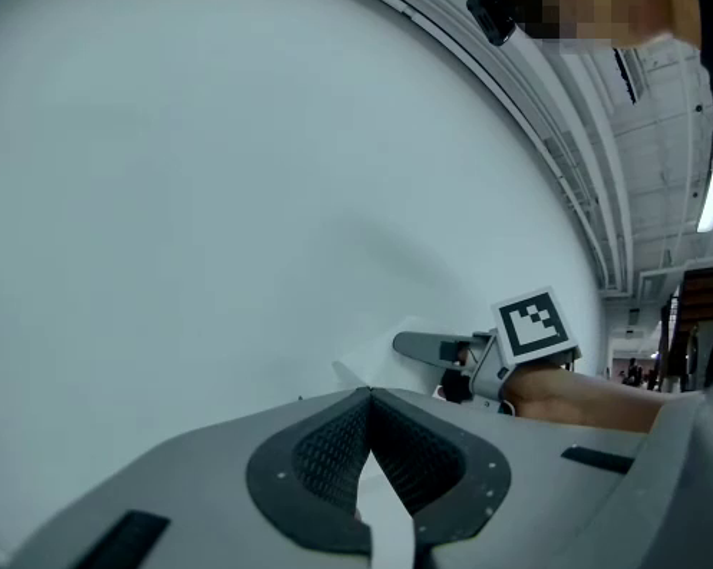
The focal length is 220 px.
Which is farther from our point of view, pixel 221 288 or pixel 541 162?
pixel 541 162

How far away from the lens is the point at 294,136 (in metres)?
0.35

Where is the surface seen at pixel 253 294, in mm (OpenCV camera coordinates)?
(-150, 14, 299)

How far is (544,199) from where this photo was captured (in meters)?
0.95

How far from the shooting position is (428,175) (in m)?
0.49

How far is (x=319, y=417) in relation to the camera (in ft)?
0.26

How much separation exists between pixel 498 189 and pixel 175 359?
0.98 meters

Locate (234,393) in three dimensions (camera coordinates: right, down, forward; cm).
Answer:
(-17.7, 15.6, 27.1)

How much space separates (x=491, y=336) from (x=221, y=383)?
35.0 cm

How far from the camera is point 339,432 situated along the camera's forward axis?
7.9 cm

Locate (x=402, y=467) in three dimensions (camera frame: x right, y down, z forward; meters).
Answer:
(0.019, 0.081, 0.076)

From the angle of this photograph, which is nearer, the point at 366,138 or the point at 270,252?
the point at 270,252

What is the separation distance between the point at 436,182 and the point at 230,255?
0.49 metres

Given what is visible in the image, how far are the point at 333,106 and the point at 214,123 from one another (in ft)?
0.80

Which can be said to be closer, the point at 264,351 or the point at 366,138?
the point at 264,351

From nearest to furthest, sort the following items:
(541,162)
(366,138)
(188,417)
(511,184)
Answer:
1. (188,417)
2. (366,138)
3. (511,184)
4. (541,162)

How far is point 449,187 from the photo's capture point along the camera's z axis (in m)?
0.52

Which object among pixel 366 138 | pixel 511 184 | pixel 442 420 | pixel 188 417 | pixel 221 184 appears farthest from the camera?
pixel 511 184

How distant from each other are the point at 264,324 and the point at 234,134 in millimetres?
321

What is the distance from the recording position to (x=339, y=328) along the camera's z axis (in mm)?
352

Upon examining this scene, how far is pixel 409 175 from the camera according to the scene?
46.1 cm

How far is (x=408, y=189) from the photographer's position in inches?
17.81

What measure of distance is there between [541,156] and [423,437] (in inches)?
70.26
